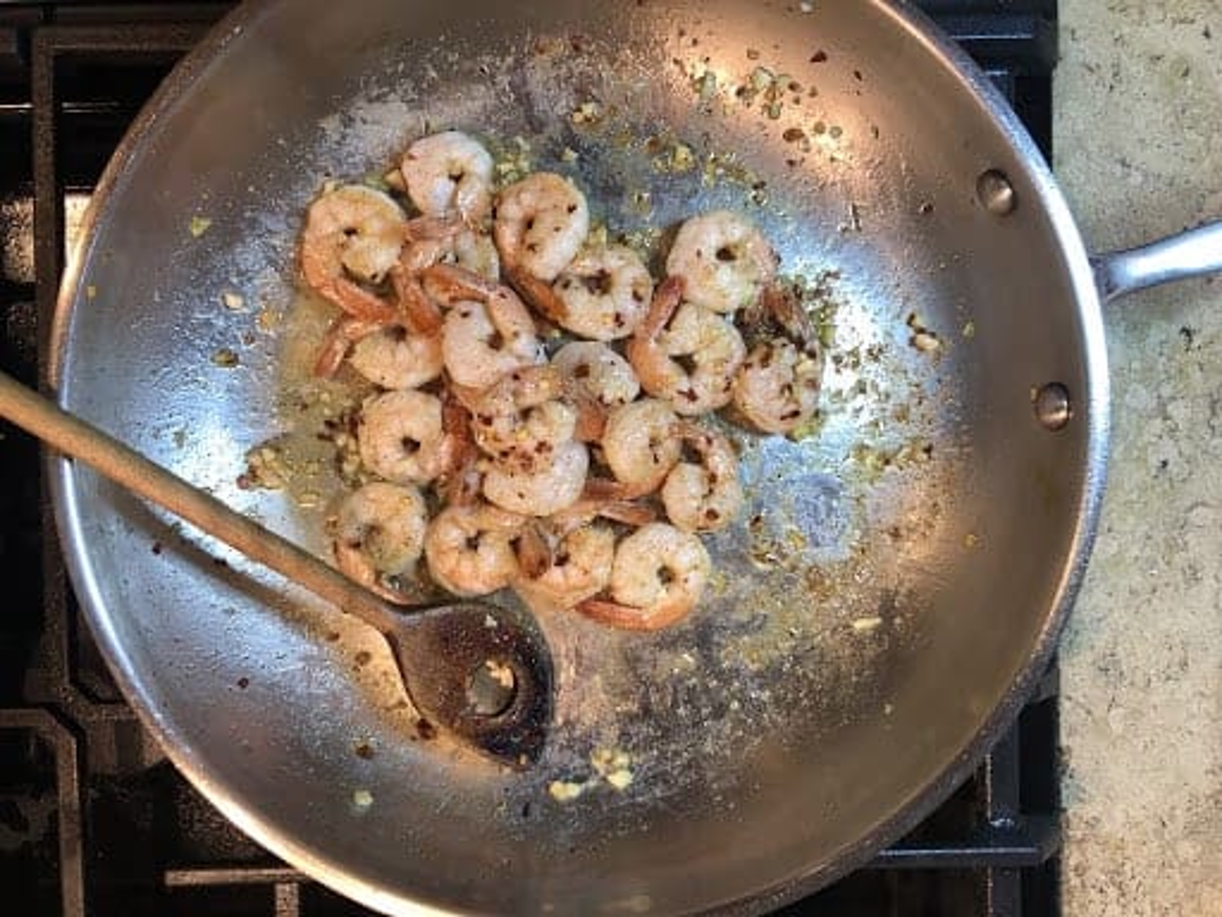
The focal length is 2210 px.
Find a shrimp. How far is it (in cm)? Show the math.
Pixel: (352, 249)
Edges: (352, 185), (354, 316)
Span in pixels = sqrt((354 - 352)^2 + (316 - 185)^2) = 131 px
Actual span: about 4.3 cm
Distance from the camera = focal length * actual span / span in pixels = 2210 * 4.3 / 131 = 72.5 cm
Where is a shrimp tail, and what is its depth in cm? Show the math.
Pixel: (459, 454)
Edges: (452, 395), (461, 505)
Span in pixels = sqrt((461 - 452)^2 + (505 - 395)^2) = 110 px
Actual span: about 3.6 cm
Distance from the camera = focal length * actual span / span in pixels = 2210 * 3.6 / 110 = 72.3 cm
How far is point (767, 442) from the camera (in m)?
0.745
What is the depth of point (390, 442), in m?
0.715
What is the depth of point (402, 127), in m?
0.741
